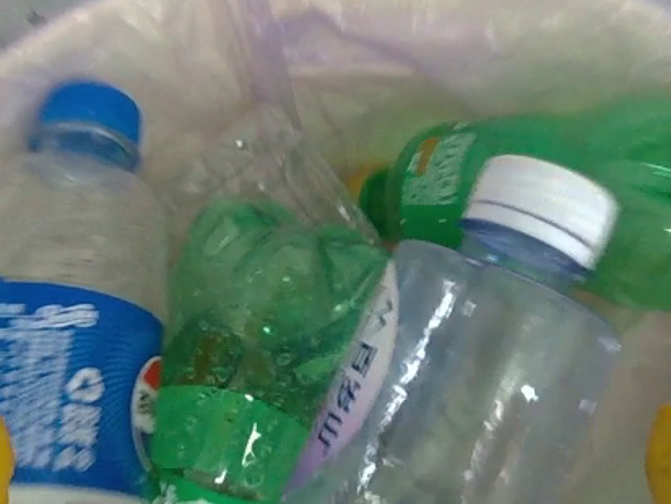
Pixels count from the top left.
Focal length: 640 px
Query: From the plastic bottles at pixel x=260, y=350, how far is the surface at x=449, y=363? (in meters)
Result: The 3D distance between the plastic bottles at pixel x=260, y=350 and the surface at x=449, y=363 comes to 0.059 m.
Query: depth of the plastic bottles at pixel x=260, y=350
(in meters)
Result: The plastic bottles at pixel x=260, y=350 lie at roughly 0.177 m from the camera.
Query: Tell me the distance from the viewpoint to the surface at x=200, y=353. (in meters)
Result: The camera sees the surface at x=200, y=353 at a depth of 0.173 m.
Query: Depth-wise, how much farther is the surface at x=150, y=82 than the surface at x=449, y=363? (in meters)
Result: Along the optical axis, the surface at x=150, y=82 is offset behind the surface at x=449, y=363 by 0.073 m.
Query: how about the surface at x=530, y=23, is it farther than 0.1 m from the camera
(Y/N)
Result: Y.
Query: please estimate depth for the surface at x=457, y=299
(in meters)
Result: The surface at x=457, y=299 is at a depth of 0.141 m.
Query: the depth at the surface at x=57, y=21? (in meters)
Result: Judging by eye, the surface at x=57, y=21 is 0.178 m from the camera.
